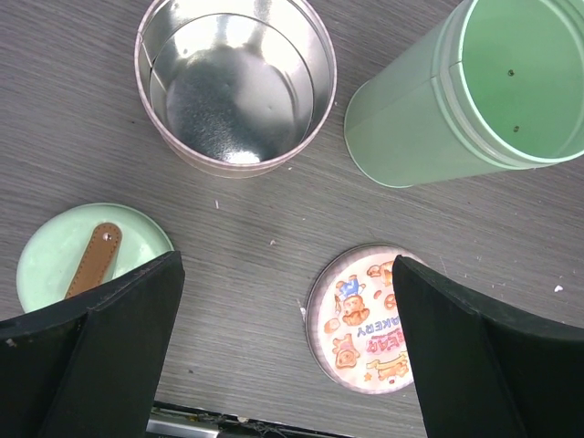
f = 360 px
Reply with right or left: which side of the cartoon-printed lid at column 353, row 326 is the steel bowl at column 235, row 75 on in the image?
Left
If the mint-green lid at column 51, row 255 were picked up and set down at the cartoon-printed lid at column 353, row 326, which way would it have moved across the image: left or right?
Right
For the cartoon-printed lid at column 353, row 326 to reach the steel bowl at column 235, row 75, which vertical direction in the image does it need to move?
Up
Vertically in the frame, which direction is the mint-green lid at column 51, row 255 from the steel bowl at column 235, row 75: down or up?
Down
